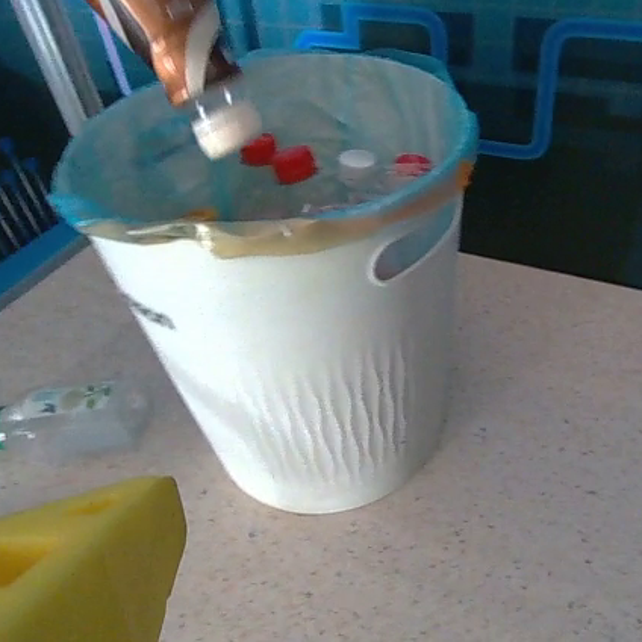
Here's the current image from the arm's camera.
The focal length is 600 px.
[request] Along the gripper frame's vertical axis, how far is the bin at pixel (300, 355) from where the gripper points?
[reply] Down: 119 mm
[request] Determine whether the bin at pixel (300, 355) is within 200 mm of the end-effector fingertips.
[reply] No
